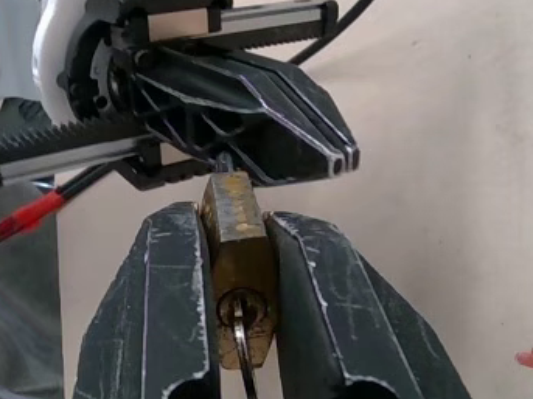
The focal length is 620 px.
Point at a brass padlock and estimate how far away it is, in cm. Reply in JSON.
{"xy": [235, 255], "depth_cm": 8.8}
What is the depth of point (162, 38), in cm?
17.0
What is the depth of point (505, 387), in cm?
17.4
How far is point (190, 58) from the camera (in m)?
0.157
